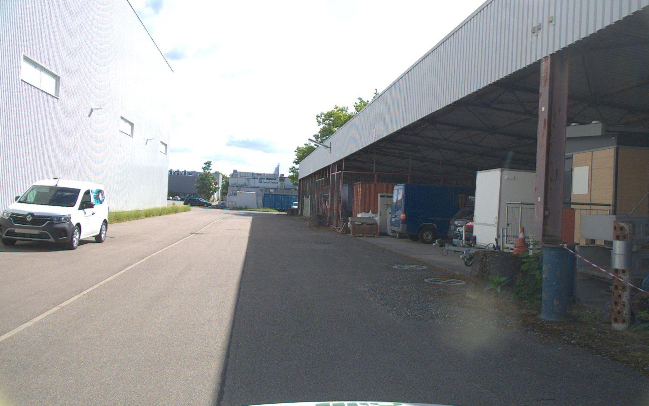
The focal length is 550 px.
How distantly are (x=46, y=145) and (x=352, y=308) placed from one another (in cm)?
2185

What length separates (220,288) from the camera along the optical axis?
959cm

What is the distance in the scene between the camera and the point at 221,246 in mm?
18244

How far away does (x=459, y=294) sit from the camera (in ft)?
30.0

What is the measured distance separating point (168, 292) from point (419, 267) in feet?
21.2

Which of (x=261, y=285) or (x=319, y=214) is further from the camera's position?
(x=319, y=214)

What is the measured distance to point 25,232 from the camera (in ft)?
45.4

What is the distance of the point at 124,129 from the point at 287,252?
27.9 m

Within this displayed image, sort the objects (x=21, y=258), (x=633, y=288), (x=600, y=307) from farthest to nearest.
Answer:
(x=21, y=258) > (x=600, y=307) > (x=633, y=288)

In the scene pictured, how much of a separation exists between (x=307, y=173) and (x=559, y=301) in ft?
145

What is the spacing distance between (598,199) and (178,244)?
13.7 meters

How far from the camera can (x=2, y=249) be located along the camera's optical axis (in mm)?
13800

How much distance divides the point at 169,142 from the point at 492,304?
55120 millimetres

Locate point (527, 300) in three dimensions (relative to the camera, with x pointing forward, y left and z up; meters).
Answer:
(8.24, -2.99, -1.46)

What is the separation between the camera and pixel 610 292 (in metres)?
7.37

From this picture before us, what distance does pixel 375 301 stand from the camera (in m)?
8.68

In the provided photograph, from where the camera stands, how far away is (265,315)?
7477mm

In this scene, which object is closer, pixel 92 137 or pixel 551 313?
pixel 551 313

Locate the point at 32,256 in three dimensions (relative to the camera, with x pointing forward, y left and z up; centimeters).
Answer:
(1293, 704, -128)

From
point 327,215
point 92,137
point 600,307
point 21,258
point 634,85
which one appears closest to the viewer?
point 600,307

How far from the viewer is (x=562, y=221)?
911 cm

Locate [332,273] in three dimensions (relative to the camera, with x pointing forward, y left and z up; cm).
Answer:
(1184, -5, -152)

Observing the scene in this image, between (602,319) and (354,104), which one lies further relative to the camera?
(354,104)
